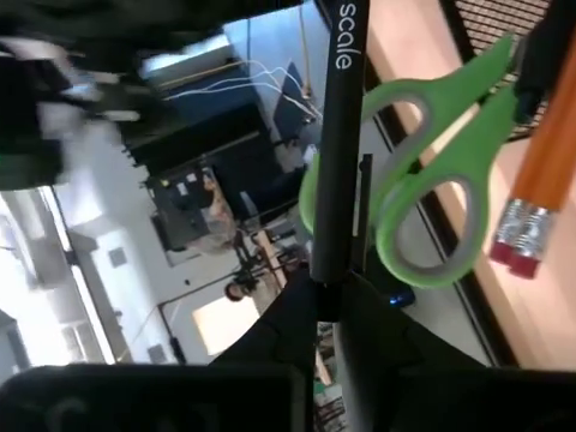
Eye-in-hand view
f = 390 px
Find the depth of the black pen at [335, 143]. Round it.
0.1 metres
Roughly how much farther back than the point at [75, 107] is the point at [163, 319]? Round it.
3.4 metres
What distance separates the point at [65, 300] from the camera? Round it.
3.5 metres
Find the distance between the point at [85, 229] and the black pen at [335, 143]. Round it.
4.1 metres
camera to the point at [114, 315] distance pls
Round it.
3.6 metres
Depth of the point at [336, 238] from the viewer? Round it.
0.1 metres
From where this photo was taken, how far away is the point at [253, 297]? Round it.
3.6 metres
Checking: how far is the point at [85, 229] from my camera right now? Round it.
3.7 metres
